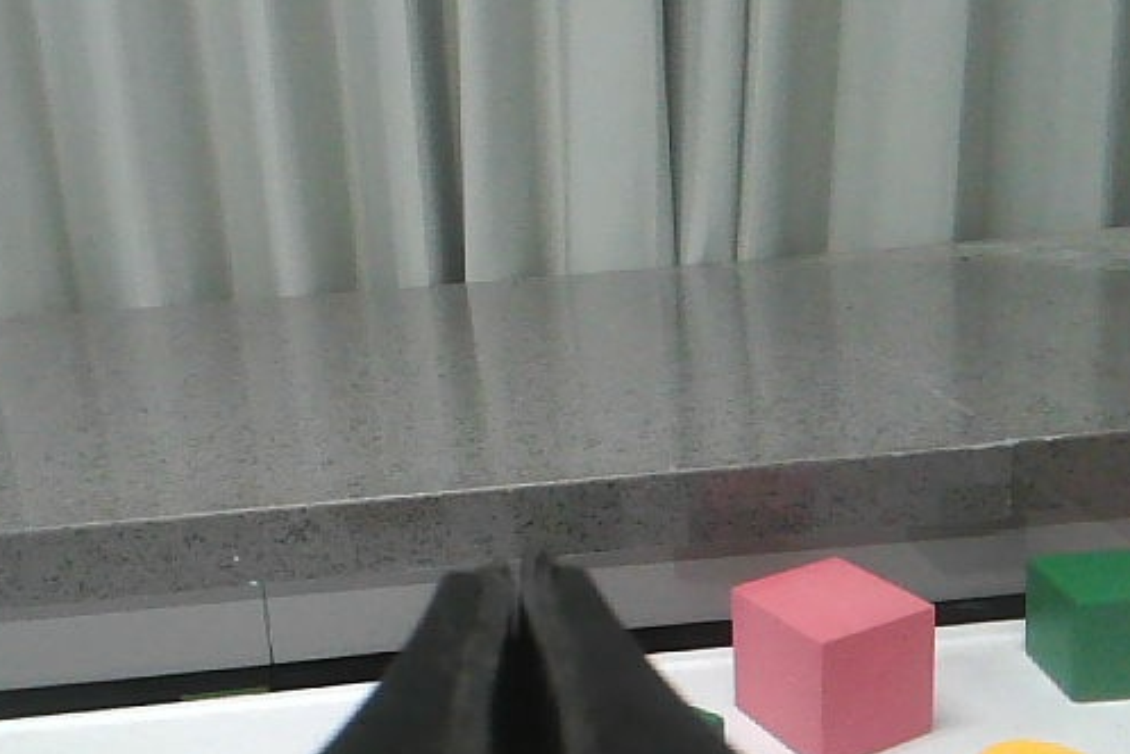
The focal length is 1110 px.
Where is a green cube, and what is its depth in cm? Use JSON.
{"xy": [1108, 616], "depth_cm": 48.1}
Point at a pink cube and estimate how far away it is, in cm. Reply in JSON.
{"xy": [831, 639], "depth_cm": 44.6}
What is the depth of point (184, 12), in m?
1.111
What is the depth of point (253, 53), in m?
1.083
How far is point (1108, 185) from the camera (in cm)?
115.9
